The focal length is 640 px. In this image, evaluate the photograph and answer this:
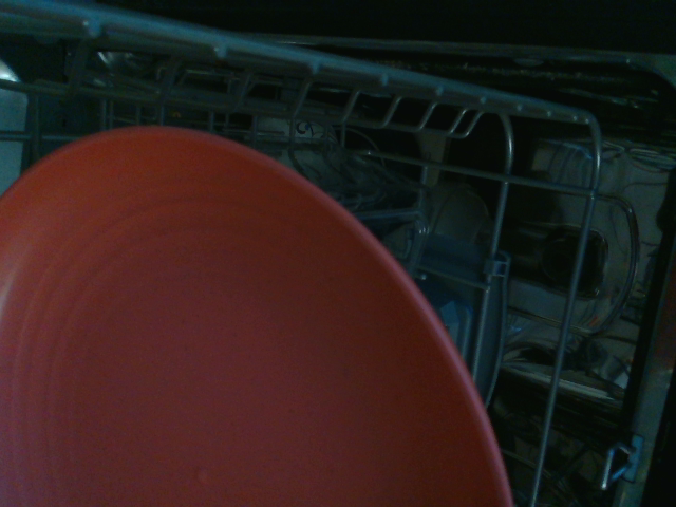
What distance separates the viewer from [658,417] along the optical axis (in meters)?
0.33

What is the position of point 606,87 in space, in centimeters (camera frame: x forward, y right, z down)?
(34.2, 14.2, -8.9)

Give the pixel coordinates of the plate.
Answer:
[211,350]

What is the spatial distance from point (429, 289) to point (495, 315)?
0.05 meters

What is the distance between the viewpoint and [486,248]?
1.368ft

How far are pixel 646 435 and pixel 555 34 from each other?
215 mm

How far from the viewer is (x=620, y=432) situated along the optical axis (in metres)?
0.35

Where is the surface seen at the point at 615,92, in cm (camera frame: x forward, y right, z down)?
(34.1, 14.7, -8.6)

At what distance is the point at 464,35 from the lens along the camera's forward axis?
0.37 metres

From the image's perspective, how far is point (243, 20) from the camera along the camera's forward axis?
0.49 meters

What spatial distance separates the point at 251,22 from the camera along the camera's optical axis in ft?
1.60

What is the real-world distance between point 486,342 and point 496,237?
74mm

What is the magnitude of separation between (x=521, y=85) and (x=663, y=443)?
8.32 inches

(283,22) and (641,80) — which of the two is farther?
(283,22)

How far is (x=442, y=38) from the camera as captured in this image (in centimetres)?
38.3

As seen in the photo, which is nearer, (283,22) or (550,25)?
(550,25)

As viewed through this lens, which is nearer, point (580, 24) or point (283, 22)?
point (580, 24)

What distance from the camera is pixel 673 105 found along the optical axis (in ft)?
1.05
